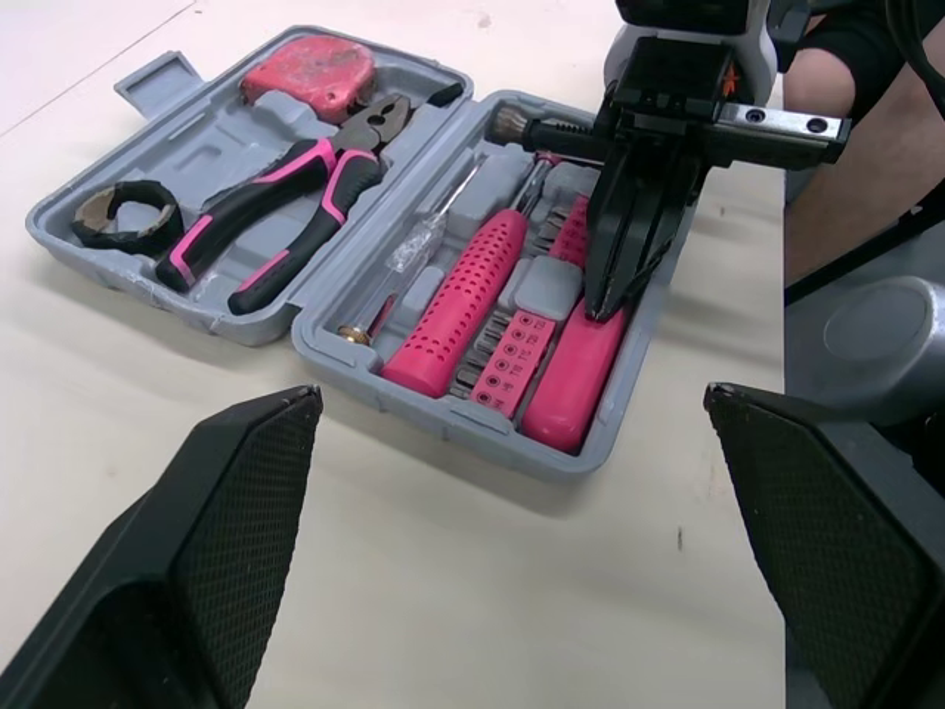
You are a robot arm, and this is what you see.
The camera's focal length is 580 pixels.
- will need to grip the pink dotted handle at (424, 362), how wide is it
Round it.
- about 2 centimeters
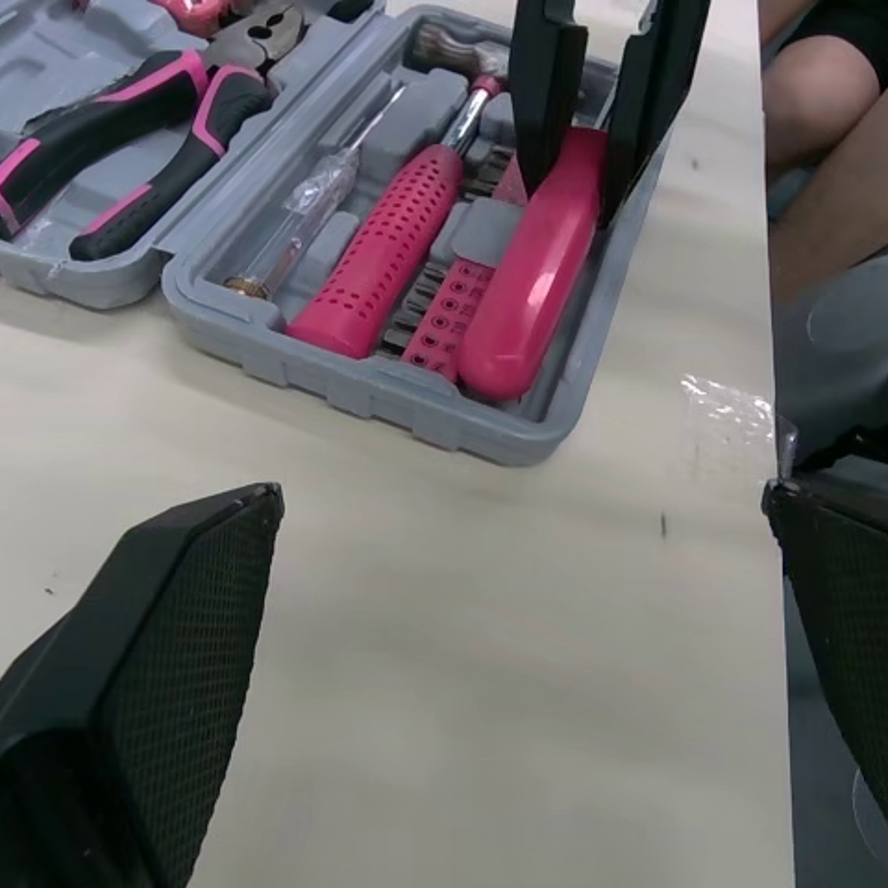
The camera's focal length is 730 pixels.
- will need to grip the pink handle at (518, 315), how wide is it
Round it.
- about 2 centimeters
